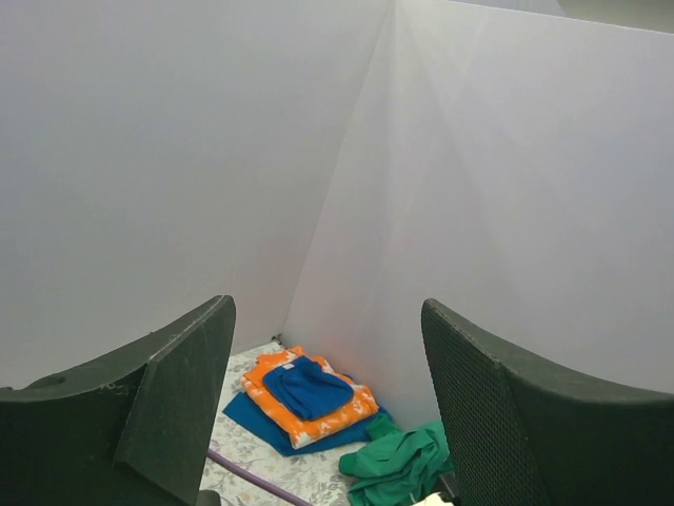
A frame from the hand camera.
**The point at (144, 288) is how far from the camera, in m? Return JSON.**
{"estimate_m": 0.842}

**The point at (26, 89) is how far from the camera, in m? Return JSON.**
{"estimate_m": 0.554}

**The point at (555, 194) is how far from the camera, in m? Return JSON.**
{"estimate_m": 0.741}

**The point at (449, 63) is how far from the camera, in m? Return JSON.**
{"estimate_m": 0.844}

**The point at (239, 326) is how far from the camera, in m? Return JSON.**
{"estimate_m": 1.112}

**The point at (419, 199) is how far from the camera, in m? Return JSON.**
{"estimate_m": 0.925}

